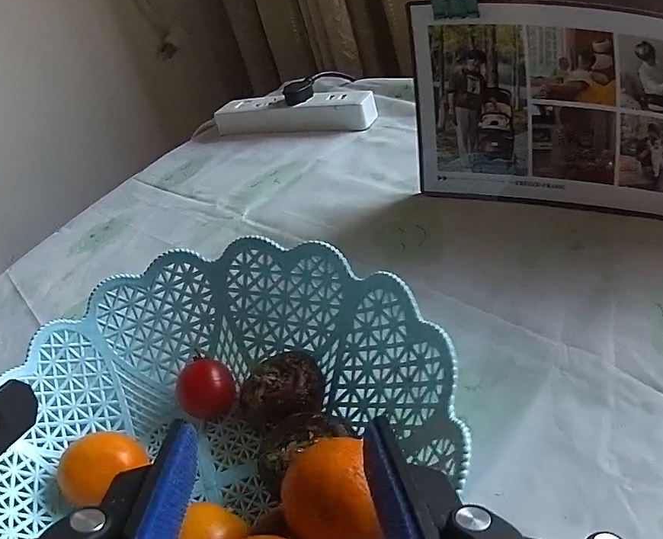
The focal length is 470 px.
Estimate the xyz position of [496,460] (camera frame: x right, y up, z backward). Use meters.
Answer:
(0.072, -0.079, -0.177)

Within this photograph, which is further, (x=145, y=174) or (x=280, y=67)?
(x=280, y=67)

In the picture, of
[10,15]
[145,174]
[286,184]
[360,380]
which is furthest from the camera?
[10,15]

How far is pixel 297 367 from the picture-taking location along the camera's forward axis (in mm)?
202

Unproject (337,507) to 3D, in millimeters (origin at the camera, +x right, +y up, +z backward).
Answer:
(3, -71, -128)

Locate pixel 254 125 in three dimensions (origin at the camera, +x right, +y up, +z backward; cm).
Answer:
(-8.3, 16.4, -50.7)

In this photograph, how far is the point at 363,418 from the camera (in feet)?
0.627

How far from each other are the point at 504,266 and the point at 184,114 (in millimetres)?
727

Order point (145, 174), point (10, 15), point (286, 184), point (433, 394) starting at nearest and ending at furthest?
point (433, 394), point (286, 184), point (145, 174), point (10, 15)

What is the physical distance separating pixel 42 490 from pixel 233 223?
244 mm

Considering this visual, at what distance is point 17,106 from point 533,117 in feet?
2.337

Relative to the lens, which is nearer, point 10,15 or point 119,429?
point 119,429

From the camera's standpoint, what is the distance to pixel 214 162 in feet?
1.533

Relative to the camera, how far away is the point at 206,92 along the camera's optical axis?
0.836 m

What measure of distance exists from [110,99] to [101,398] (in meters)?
0.662

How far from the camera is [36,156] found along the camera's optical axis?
2.090 feet

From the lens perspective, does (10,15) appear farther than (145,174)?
Yes

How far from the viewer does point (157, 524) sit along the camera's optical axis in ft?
0.233

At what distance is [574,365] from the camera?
206 millimetres

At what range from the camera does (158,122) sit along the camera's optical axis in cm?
78.7

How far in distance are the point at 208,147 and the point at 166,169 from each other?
55 mm

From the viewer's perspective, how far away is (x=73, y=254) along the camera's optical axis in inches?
15.31

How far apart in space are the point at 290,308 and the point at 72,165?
25.62 inches
